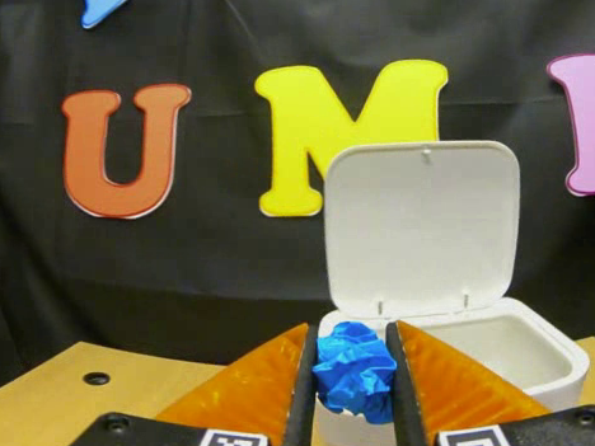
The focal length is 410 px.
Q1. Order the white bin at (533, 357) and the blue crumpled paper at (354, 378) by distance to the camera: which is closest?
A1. That would be the blue crumpled paper.

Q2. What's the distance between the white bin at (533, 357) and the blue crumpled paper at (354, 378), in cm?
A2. Around 25.0 cm, point to point.

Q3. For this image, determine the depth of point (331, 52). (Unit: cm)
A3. 64.3 cm or so.

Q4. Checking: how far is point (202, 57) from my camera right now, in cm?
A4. Roughly 67.1 cm from the viewpoint.

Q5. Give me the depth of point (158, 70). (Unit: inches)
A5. 26.7 in.

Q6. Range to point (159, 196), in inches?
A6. Close to 27.5 in.

